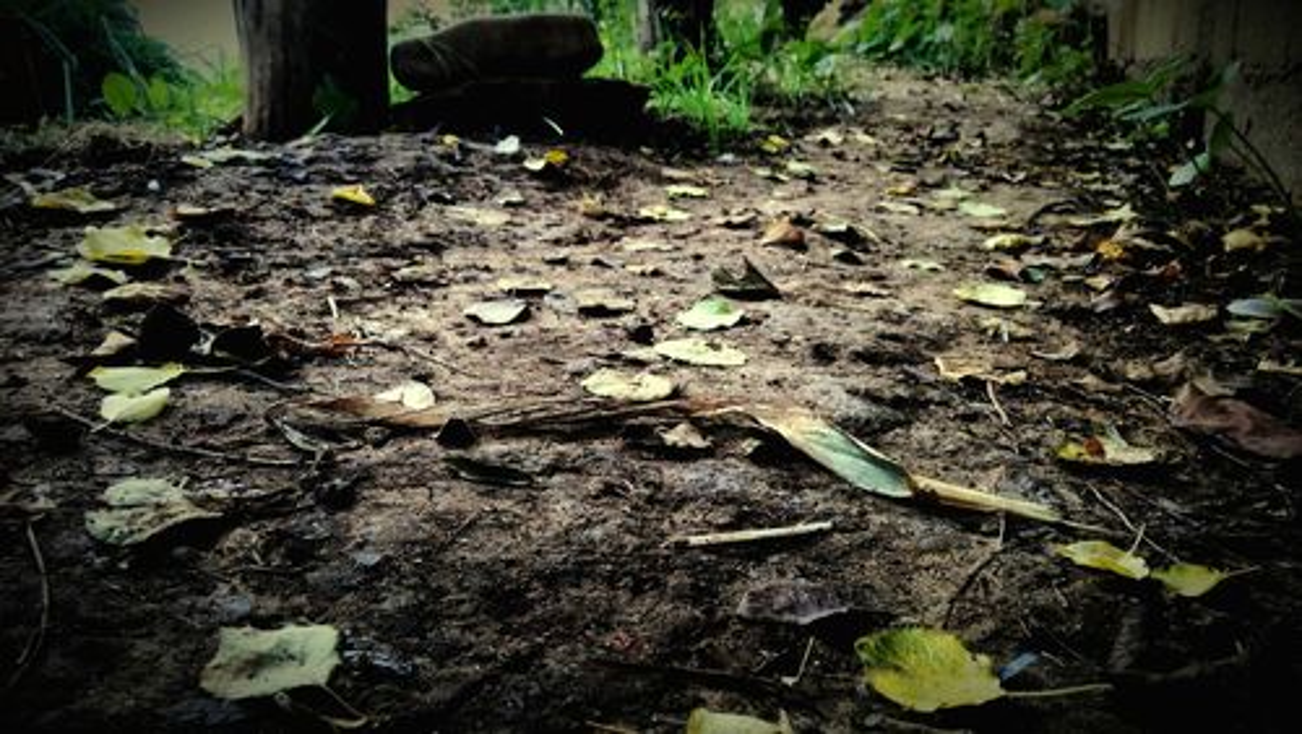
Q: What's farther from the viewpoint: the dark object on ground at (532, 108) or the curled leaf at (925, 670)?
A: The dark object on ground.
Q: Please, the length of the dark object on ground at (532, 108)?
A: 37 cm.
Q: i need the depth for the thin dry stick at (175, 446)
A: 54 cm.
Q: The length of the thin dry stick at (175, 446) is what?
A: 14 cm.
